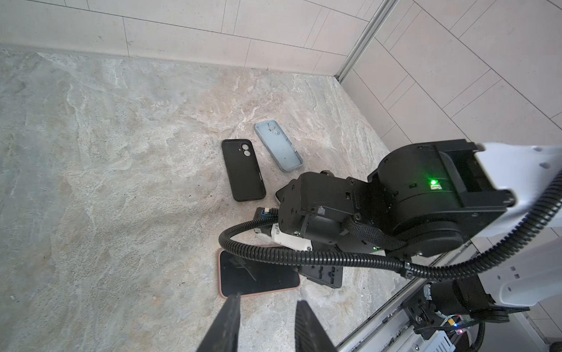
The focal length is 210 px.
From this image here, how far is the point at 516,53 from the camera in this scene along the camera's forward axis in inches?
22.98

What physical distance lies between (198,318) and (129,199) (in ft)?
0.70

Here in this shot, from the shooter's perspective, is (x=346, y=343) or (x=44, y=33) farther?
(x=44, y=33)

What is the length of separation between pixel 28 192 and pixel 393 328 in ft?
2.20

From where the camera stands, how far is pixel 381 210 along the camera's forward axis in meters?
0.21

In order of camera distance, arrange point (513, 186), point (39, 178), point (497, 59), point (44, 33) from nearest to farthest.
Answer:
point (513, 186) → point (39, 178) → point (44, 33) → point (497, 59)

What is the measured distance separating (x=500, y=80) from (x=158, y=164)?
0.87m

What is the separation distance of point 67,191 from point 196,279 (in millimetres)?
242

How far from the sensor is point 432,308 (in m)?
0.47

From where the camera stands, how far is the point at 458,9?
0.66 metres

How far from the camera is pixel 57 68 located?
1.338ft

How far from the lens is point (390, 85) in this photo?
823mm

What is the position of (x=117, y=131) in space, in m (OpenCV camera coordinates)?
(-0.322, -0.082, 0.392)

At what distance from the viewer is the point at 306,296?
1.254 ft

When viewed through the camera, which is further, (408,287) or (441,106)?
(441,106)

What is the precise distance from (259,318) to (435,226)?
28.9 centimetres

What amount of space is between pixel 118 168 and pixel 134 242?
0.14 metres

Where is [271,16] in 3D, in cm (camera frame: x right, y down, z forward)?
(-3.2, -43.7, 63.5)

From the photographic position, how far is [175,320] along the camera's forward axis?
0.28 metres

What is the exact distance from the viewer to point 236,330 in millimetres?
77

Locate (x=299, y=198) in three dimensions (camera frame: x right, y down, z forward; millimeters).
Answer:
(16, 21, 197)

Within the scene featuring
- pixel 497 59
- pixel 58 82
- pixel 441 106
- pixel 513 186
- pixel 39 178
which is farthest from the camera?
pixel 441 106

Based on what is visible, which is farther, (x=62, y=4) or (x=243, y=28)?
(x=243, y=28)
